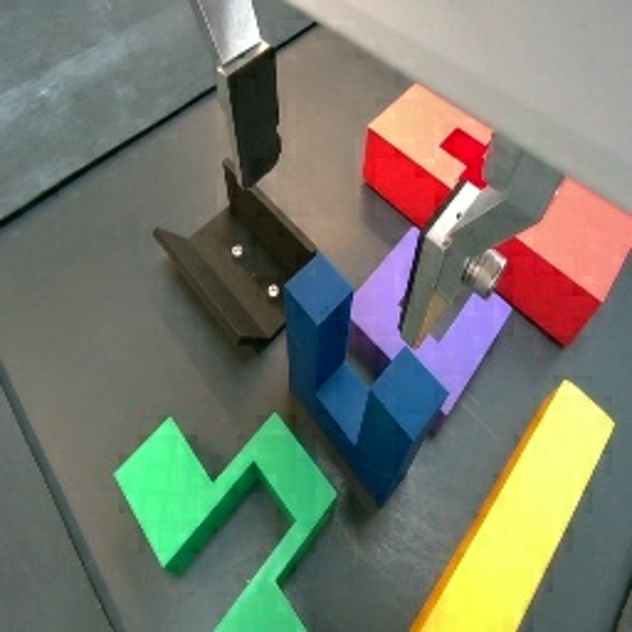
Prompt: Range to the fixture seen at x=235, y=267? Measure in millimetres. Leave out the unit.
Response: 358

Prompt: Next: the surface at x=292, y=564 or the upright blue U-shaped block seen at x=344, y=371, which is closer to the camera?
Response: surface at x=292, y=564

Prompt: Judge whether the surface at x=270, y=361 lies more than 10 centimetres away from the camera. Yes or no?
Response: yes

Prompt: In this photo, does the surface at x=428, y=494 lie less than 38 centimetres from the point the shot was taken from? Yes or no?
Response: yes

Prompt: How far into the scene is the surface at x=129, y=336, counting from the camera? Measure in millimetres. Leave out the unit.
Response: 333

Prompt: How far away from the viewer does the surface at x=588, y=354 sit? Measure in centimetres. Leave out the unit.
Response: 32.8

